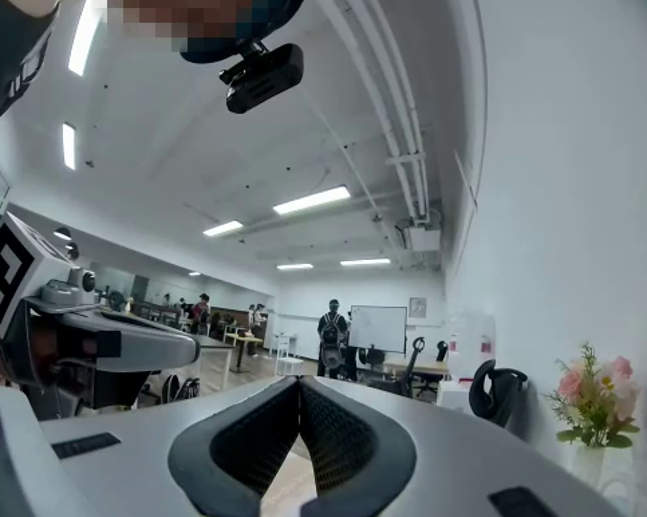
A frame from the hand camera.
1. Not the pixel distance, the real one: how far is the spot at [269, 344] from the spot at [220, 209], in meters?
That's roughly 2.308 m.
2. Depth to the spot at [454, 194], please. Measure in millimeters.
That's 1677 mm.
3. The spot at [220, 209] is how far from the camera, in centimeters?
The spot at [220, 209] sits about 266.7 cm away.
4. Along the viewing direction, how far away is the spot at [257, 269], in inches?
Around 144.9 in.
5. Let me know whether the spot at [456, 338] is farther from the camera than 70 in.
No
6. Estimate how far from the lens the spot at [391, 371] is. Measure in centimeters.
Around 182.3 cm.
